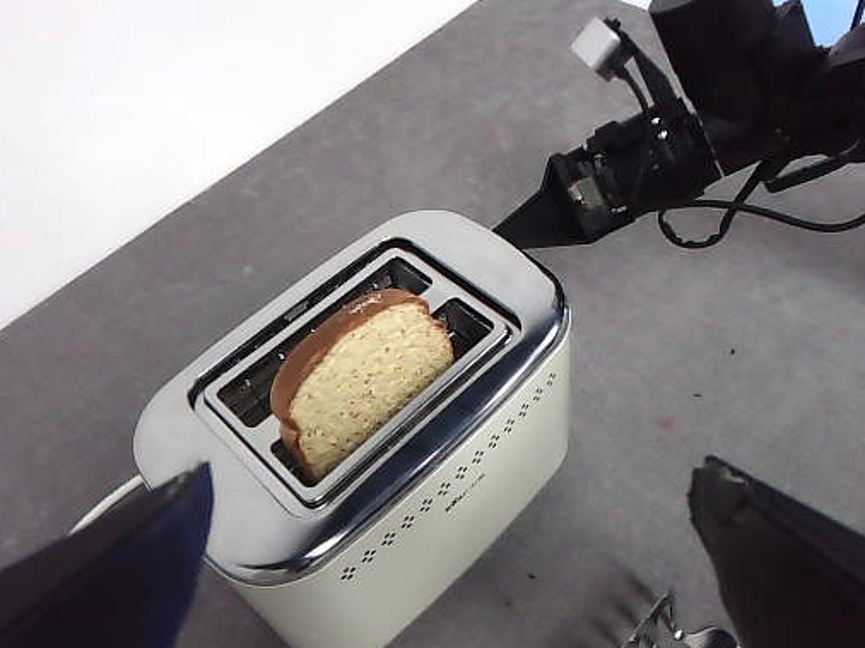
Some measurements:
From the camera's view, which way, right or left, would the cream boxy toaster need to slide to meet the gripper?
Right
After mirroring the image left-to-right, on which side of the gripper, left or right, would the cream boxy toaster sit?
Right
